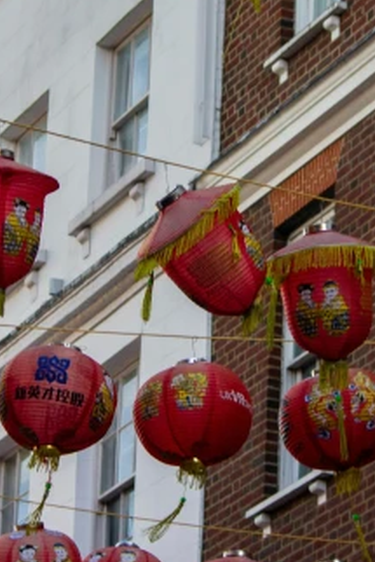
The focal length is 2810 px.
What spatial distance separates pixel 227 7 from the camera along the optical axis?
2423cm

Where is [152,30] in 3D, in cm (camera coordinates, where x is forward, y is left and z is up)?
(2518, 31, 225)

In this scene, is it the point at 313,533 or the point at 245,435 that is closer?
the point at 245,435

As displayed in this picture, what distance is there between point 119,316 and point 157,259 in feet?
28.3

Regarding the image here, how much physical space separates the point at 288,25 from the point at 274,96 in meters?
0.66

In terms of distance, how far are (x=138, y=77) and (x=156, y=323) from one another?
9.55 feet

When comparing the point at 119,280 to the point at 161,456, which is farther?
the point at 119,280

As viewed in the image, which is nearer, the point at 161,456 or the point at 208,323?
the point at 161,456

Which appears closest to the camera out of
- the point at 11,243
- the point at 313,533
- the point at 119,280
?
the point at 11,243

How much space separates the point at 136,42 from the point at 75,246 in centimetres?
200

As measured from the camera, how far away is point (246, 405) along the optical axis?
1714 cm

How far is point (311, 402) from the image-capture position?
16.4 metres

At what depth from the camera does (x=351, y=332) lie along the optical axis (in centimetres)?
1575

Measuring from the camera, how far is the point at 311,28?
73.0 ft

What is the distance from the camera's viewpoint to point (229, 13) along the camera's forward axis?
24138 millimetres

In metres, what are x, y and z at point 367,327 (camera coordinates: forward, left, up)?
(15.96, -1.02, -0.26)

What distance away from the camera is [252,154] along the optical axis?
22710mm

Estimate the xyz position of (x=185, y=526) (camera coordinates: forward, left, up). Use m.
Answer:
(22.17, 0.01, -1.92)

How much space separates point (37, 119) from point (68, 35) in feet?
3.49

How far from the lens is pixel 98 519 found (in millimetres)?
24464

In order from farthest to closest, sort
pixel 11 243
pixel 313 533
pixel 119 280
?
pixel 119 280
pixel 313 533
pixel 11 243

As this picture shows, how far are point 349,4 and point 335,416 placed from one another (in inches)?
247

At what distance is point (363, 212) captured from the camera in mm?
21088
